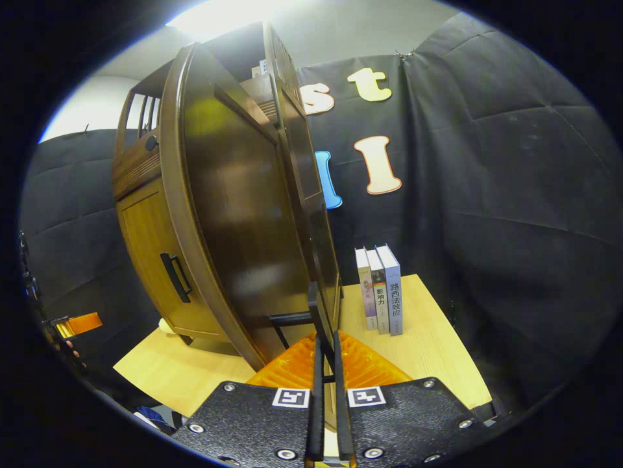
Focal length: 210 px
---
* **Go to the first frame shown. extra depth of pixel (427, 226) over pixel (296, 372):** 746 millimetres
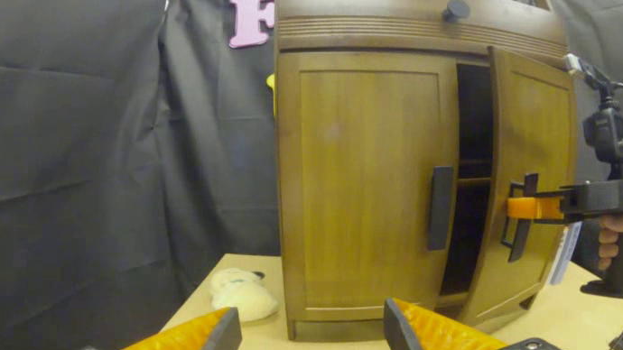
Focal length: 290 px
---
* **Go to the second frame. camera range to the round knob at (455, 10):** 350 millimetres
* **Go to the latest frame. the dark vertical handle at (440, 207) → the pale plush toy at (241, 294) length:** 497 millimetres
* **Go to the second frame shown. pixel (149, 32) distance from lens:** 1020 millimetres
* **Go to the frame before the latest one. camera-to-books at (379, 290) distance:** 454 millimetres
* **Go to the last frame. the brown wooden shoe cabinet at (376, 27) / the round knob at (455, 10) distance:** 142 millimetres
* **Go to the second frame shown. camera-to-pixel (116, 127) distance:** 891 millimetres
